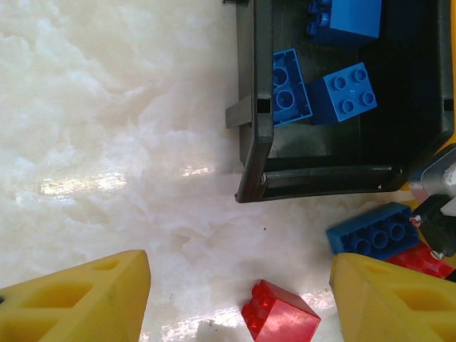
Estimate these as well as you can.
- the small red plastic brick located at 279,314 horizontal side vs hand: right
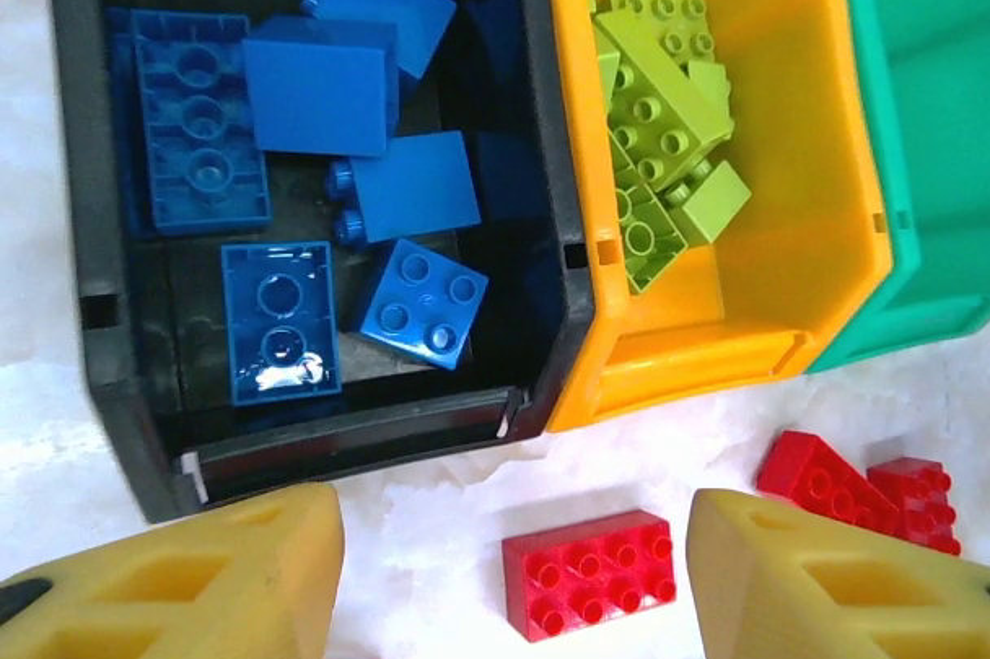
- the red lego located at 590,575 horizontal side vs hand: right
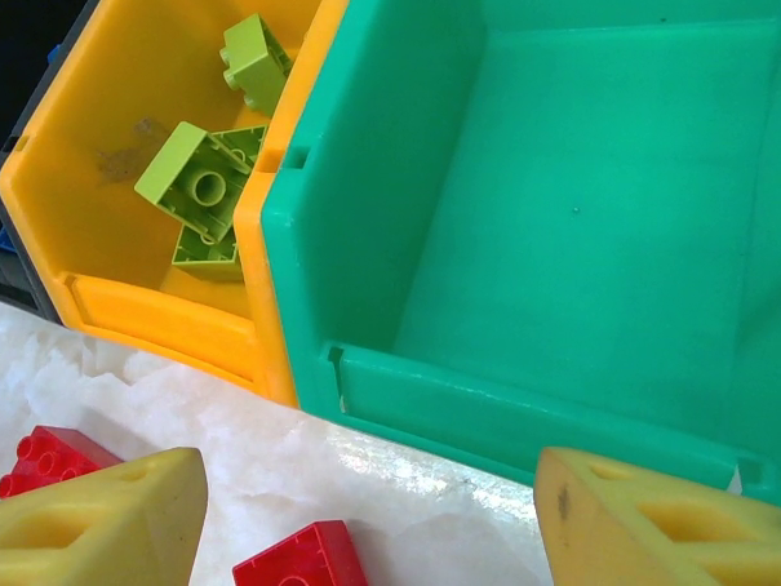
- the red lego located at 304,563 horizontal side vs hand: left
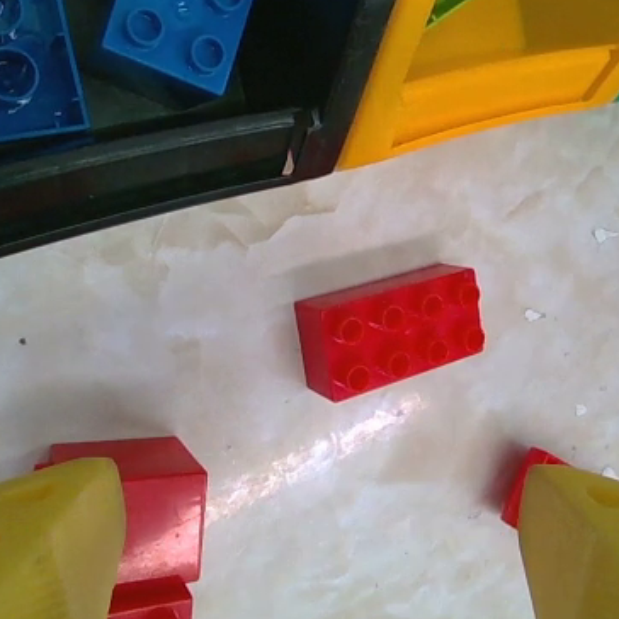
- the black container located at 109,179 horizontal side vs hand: left
